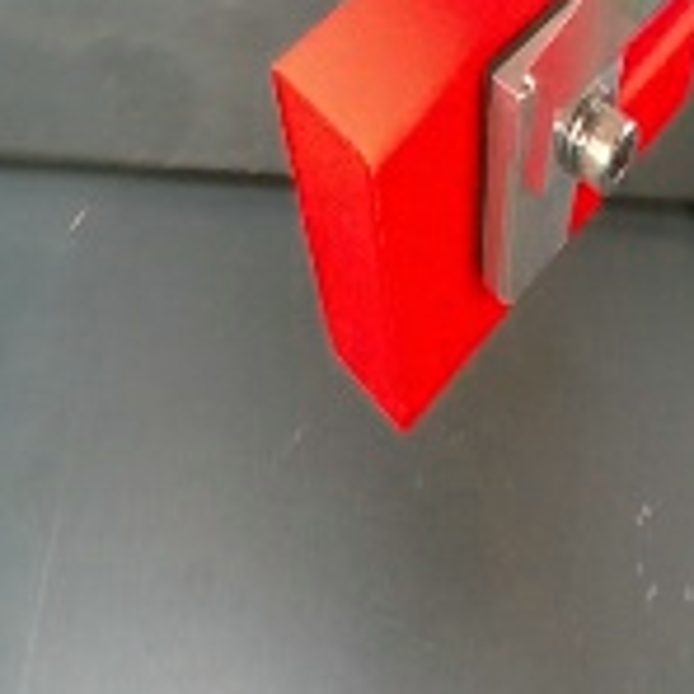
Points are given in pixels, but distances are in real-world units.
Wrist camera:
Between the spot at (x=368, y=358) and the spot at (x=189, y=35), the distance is 189mm.
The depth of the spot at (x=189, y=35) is 296mm.
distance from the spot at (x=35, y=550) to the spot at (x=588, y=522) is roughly 180mm
